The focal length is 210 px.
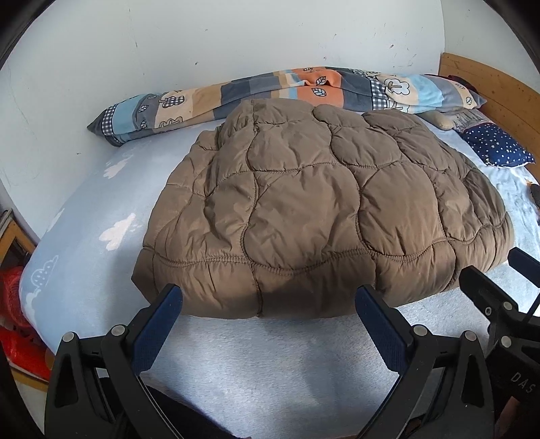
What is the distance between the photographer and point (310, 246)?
15.5 centimetres

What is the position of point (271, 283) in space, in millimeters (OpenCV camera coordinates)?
(2, 44, 153)

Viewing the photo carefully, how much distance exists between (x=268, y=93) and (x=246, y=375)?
2.585ft

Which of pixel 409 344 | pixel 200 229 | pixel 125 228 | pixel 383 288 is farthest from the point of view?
pixel 125 228

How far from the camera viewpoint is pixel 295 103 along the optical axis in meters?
0.276

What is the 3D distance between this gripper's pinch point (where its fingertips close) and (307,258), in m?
0.039

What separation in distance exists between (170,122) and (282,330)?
81.3 cm

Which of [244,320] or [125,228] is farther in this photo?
[125,228]

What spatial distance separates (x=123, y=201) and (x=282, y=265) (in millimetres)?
450

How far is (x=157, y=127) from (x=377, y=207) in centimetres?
84.3

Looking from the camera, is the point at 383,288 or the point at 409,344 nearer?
the point at 409,344

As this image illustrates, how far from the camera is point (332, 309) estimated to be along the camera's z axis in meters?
0.158

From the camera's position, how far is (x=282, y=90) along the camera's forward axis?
639 millimetres

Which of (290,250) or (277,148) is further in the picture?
(277,148)

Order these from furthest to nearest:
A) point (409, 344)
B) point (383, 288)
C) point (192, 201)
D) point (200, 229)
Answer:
point (192, 201) → point (200, 229) → point (383, 288) → point (409, 344)

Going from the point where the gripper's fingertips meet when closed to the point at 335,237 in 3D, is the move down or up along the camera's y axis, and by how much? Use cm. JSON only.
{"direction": "up", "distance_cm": 2.5}

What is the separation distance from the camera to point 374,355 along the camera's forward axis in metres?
0.161

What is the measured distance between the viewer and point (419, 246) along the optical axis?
145 mm

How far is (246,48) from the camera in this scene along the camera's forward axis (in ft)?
2.726

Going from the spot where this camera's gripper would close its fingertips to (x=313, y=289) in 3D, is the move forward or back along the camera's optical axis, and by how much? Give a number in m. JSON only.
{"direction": "forward", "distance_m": 0.021}

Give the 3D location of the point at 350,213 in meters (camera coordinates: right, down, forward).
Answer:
(0.069, -0.010, 0.166)

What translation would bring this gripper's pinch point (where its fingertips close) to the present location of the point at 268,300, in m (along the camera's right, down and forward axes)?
(0.000, 0.024, 0.026)

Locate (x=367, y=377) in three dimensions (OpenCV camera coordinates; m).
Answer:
(0.096, 0.148, 0.147)

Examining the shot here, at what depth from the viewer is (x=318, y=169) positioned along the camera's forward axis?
19.1 cm

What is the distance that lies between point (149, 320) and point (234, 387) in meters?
0.148

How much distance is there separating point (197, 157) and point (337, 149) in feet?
0.667

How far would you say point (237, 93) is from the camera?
2.135ft
